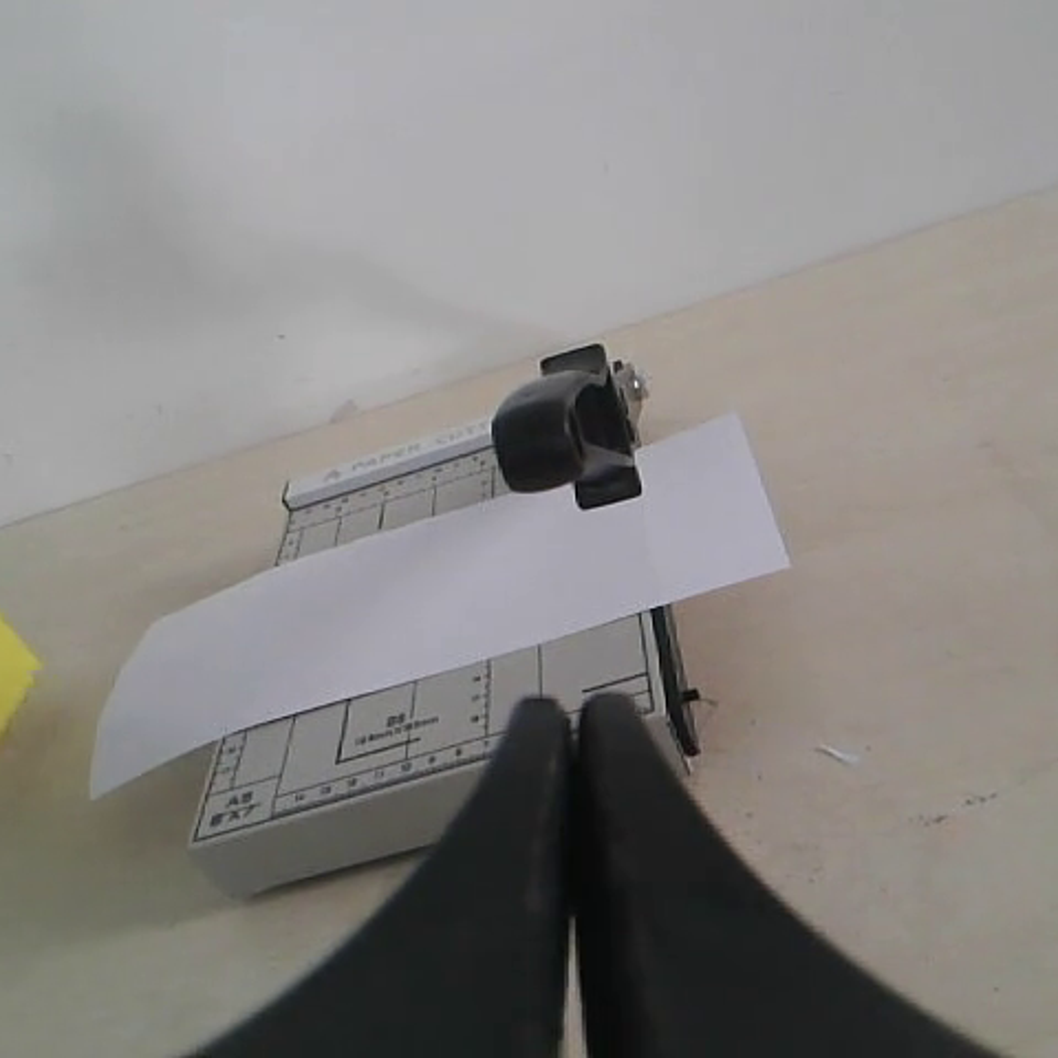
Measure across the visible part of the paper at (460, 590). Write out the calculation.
Actual span ~ 29.9 cm
Edges: (105, 709), (764, 489)
Span in the image = sqrt((764 - 105)**2 + (709 - 489)**2) = 695 px
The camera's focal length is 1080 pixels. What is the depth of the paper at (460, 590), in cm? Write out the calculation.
Distance from the camera = focal length * actual span / span in the image = 1080 * 29.9 / 695 = 46.5 cm
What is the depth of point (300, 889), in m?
0.40
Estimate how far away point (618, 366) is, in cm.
54.4
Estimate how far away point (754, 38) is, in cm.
57.4
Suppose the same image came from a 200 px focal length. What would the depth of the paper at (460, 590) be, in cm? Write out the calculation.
Distance from the camera = focal length * actual span / span in the image = 200 * 29.9 / 695 = 8.6 cm
